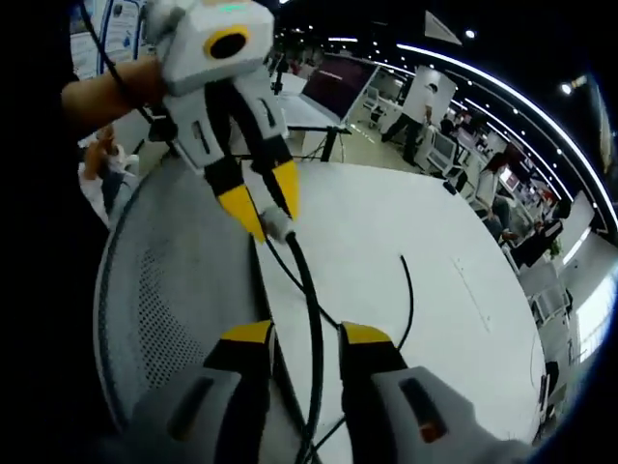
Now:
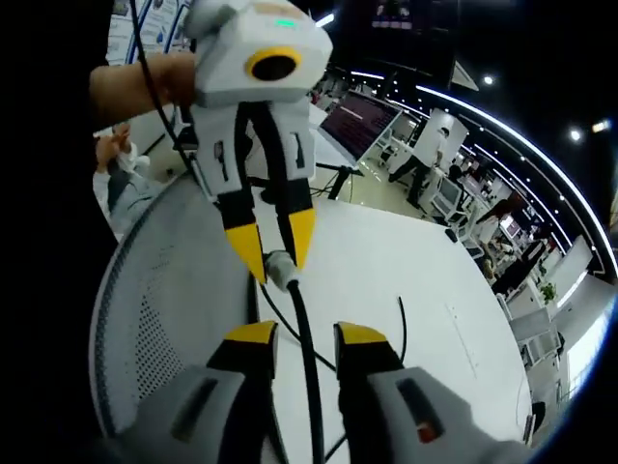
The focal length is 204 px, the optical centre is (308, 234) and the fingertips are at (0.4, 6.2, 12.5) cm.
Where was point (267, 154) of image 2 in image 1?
[240, 123]
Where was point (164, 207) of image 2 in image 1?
[151, 188]
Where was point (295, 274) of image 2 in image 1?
[291, 225]
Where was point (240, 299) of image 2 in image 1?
[243, 267]
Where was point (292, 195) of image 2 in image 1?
[271, 153]
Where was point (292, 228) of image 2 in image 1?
[278, 182]
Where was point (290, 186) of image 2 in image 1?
[267, 144]
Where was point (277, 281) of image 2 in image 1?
[276, 236]
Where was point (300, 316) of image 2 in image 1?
[302, 267]
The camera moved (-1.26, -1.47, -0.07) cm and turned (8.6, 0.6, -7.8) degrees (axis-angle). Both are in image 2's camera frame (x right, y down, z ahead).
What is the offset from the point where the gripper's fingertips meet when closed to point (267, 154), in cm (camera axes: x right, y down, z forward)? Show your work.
In image 1: (240, 123)
Lens distortion: too large to triangulate
Estimated depth ≈ 14.0 cm
Right of the camera ≈ -3.0 cm
Down from the camera ≈ -5.9 cm
Offset = (right, down, depth) − fingertips = (-3.0, -5.9, 14.0) − (0.4, 6.2, 12.5) = (-3.4, -12.1, 1.5) cm
If I closed now, would that point be between the fingertips? no
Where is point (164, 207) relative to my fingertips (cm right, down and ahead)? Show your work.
In image 1: (151, 188)
Lens distortion: too large to triangulate
Estimated depth ≈ 14.8 cm
Right of the camera ≈ -12.8 cm
Down from the camera ≈ -2.4 cm
Offset = (right, down, depth) − fingertips = (-12.8, -2.4, 14.8) − (0.4, 6.2, 12.5) = (-13.2, -8.6, 2.3) cm
If I closed now, would that point be between the fingertips? no
